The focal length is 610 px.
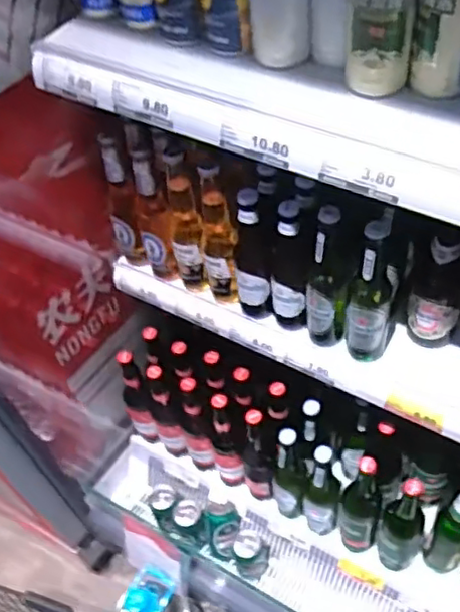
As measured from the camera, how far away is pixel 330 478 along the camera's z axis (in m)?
1.075

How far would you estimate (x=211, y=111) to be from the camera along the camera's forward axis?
28.79 inches

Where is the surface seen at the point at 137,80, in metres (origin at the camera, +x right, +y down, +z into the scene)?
(-0.106, -0.256, 0.788)

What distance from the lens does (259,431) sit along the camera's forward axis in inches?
43.75

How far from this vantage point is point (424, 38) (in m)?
0.648

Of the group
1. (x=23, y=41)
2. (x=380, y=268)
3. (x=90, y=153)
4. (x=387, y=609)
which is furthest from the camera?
(x=387, y=609)

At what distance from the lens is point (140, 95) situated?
788 millimetres

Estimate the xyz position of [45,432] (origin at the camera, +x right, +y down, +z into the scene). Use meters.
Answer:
(-0.429, 0.304, 1.423)

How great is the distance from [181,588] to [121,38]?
1012 mm

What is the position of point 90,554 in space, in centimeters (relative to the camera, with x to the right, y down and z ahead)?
(-36.0, 64.2, 150.3)

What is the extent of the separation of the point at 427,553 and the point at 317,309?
0.549 metres

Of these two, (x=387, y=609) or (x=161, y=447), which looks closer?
(x=387, y=609)

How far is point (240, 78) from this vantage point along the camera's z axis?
77.8cm

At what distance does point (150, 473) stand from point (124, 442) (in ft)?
0.300

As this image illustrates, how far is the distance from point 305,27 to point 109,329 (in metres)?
0.701

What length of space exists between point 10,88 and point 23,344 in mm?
683

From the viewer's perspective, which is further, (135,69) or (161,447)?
(161,447)

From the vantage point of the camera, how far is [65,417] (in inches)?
58.32

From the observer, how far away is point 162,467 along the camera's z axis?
133.2cm

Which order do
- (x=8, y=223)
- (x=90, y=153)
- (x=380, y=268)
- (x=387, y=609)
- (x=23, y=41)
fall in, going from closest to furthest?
(x=380, y=268), (x=23, y=41), (x=90, y=153), (x=387, y=609), (x=8, y=223)

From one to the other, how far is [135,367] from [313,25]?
0.720 meters

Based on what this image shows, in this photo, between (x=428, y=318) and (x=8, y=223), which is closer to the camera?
(x=428, y=318)

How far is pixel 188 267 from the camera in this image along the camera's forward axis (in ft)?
3.328
